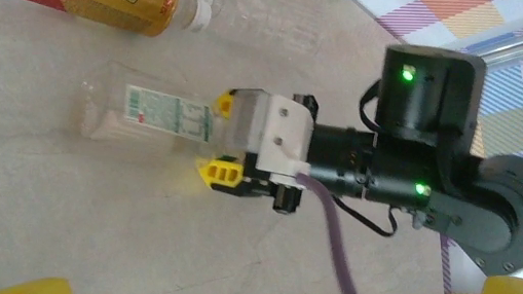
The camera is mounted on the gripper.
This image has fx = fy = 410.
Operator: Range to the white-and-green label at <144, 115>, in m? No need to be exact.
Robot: 0.30 m
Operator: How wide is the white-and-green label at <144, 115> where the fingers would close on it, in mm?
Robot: 28 mm
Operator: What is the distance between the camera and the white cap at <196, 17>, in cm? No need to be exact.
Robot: 36 cm
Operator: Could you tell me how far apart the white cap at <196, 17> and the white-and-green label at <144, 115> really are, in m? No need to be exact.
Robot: 0.11 m
